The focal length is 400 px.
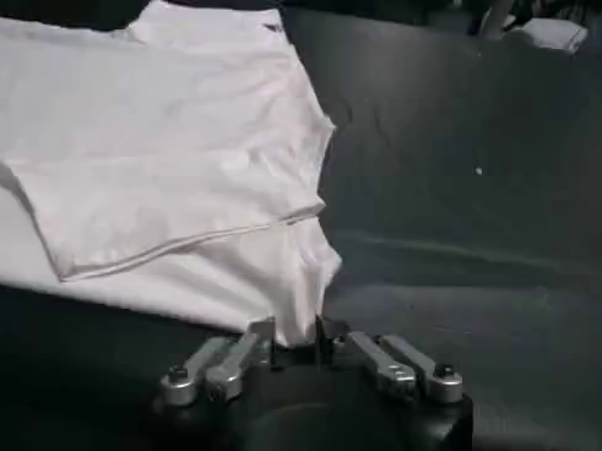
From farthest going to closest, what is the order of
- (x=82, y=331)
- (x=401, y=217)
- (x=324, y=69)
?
1. (x=324, y=69)
2. (x=401, y=217)
3. (x=82, y=331)

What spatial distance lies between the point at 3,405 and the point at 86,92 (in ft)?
0.90

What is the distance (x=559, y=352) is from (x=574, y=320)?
3.1cm

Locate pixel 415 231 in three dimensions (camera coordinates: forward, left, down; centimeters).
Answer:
(30.2, -8.4, 0.4)

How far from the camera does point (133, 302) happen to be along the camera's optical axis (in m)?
0.21

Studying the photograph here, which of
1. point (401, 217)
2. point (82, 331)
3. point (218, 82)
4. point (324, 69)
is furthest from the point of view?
point (324, 69)

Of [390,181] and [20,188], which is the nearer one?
[20,188]

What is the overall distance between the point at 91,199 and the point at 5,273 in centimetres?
6.5

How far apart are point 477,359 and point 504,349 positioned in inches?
0.80

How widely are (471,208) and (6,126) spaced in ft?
1.23

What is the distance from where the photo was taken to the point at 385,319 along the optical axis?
0.24 meters

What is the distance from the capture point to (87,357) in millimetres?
205

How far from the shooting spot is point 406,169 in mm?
354

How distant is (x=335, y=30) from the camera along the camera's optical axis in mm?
569

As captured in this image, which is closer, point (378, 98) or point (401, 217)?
point (401, 217)

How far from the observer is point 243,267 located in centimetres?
22.6

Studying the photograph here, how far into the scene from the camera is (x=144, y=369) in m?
0.20

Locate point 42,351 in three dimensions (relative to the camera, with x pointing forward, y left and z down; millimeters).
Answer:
(203, 138, 67)

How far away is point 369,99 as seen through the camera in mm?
437

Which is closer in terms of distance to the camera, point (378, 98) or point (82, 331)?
point (82, 331)

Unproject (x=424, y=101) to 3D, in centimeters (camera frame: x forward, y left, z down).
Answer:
(44.9, -13.6, -13.7)

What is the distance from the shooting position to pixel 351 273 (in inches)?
10.43

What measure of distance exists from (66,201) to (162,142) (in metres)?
0.09
